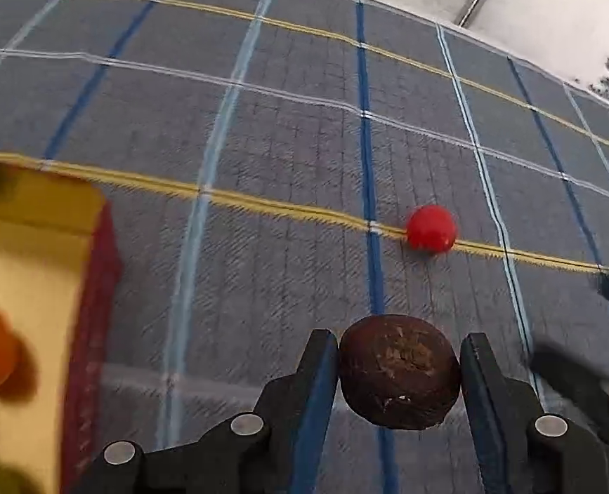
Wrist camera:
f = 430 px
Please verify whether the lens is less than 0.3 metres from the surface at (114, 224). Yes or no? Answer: yes
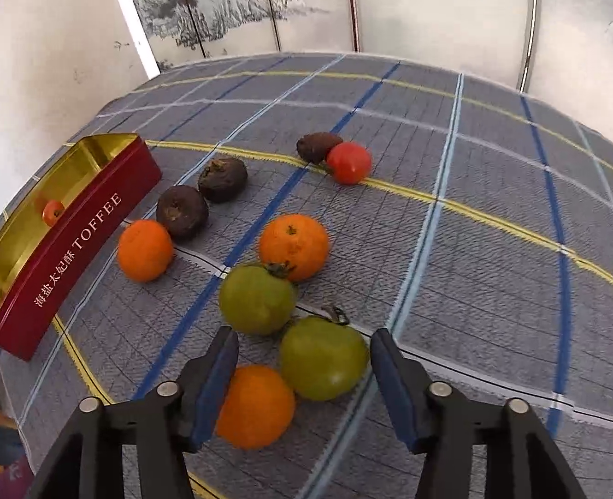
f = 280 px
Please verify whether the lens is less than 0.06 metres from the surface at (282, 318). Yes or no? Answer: no
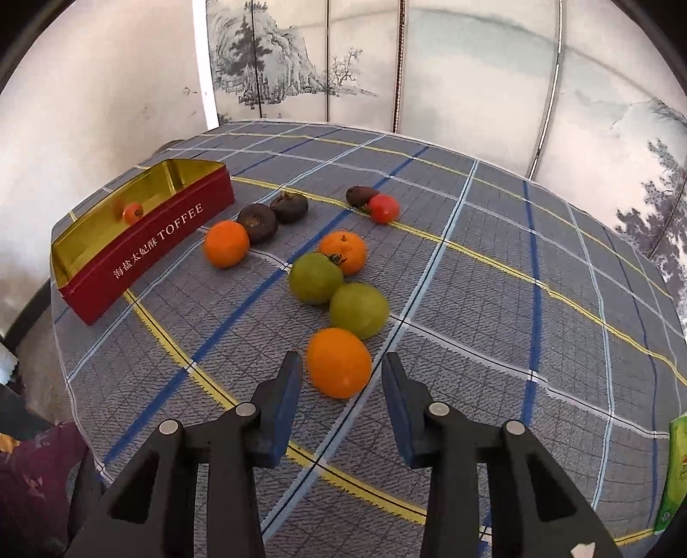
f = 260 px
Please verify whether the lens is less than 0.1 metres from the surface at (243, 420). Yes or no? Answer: yes
